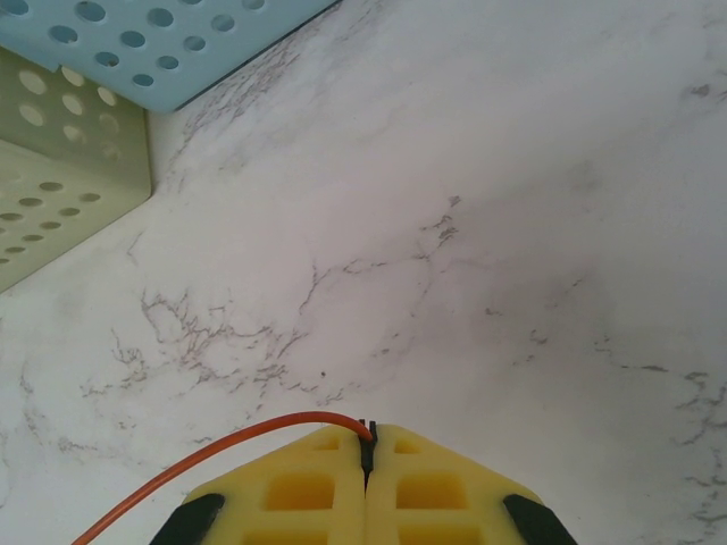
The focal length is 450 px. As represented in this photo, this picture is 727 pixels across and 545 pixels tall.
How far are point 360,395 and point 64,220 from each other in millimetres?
161

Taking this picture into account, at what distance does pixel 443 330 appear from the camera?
0.133 m

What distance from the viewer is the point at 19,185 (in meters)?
0.170

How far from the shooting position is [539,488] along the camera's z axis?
0.114 meters

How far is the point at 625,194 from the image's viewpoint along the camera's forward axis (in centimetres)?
11.5

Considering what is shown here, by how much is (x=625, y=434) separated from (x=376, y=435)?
0.216 ft

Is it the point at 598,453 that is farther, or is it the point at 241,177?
the point at 241,177

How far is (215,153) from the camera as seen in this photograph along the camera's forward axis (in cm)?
19.3

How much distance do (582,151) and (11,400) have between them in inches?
11.53

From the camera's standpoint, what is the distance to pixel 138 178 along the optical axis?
7.85 inches

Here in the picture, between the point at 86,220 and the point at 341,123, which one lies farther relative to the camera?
the point at 86,220

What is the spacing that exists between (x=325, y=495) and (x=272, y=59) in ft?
0.567

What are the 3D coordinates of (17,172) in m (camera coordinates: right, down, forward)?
(-0.126, -0.038, 0.162)

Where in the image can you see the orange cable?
(230, 439)

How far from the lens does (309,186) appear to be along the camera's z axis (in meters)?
0.166

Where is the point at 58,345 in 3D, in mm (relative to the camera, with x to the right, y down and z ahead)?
(-155, 36, 226)

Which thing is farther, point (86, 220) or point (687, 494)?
point (86, 220)

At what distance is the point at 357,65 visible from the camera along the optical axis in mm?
164
